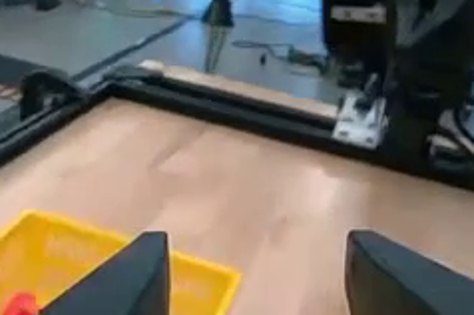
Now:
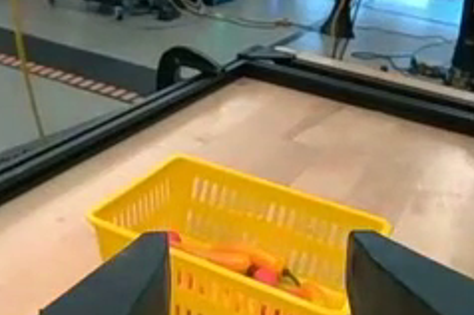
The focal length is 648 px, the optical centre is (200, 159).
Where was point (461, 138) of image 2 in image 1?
[321, 157]
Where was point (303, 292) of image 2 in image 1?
out of view
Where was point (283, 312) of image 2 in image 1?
out of view
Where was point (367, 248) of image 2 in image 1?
on the gripper
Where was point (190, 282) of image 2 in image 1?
out of view
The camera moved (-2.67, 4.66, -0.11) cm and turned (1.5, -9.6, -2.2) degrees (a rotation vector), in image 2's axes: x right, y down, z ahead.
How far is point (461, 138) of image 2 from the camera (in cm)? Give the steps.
Match in image 1: (321, 157)
Lens distortion: small
With the camera's turn undone = (321, 157) rotated by (-1.5, 9.6, 2.2) degrees = (438, 181)
Parallax in y = 181 - 138 = 43 px
Pixels from centre = 181 - 159 = 22 px
Depth = (focal length * move down - pixels from centre * move ahead) / parallax = (648 * 4.66 - 22 * (-0.11)) / 43 = (3019.68 - (-2.42)) / 43 = 3022.1 / 43 = 70.3 cm
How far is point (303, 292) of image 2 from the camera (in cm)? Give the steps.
Match in image 1: out of view, so can't triangulate
Depth by eye: about 39.3 cm
